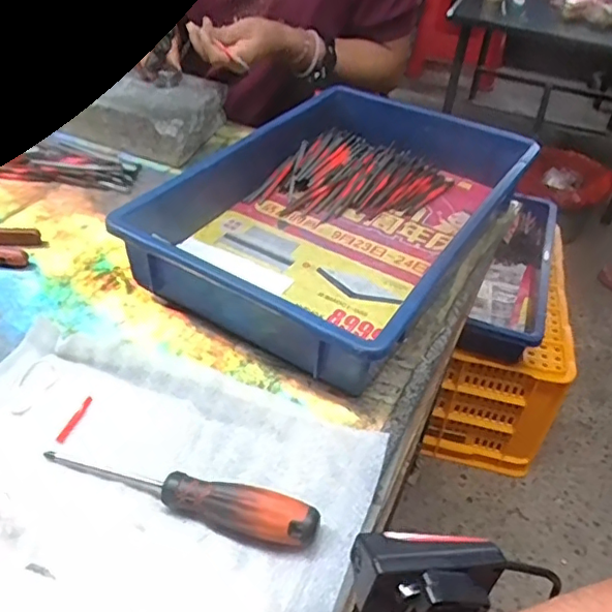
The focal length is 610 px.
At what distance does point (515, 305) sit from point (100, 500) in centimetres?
83.9

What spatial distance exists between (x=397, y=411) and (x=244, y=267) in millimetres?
236

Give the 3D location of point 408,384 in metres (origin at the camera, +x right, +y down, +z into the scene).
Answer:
(0.086, 0.065, 0.512)

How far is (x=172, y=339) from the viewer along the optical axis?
547mm

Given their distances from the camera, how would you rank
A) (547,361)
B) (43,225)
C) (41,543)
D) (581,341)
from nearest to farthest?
(41,543)
(43,225)
(547,361)
(581,341)

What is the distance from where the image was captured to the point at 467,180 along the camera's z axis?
796mm

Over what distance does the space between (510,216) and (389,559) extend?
22.30 inches

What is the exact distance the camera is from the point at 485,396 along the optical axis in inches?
40.73

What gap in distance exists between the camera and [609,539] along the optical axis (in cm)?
104.8

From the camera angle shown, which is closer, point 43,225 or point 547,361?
point 43,225

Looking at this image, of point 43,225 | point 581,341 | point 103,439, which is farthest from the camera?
point 581,341

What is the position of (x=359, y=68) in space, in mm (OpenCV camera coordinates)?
(81, -363, 938)

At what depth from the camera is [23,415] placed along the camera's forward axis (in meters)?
0.475

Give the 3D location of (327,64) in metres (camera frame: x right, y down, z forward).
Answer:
(0.031, -0.355, 0.902)

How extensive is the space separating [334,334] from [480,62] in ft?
7.882

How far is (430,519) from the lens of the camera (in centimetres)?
104.8

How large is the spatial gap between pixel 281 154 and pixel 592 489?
84.5cm

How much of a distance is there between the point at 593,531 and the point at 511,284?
1.477 ft

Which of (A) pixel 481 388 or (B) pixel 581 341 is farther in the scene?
(B) pixel 581 341

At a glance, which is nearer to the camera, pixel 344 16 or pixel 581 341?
pixel 344 16

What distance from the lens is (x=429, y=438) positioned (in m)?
1.126

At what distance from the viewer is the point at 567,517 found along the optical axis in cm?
107.4

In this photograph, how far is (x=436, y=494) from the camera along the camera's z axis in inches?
42.83
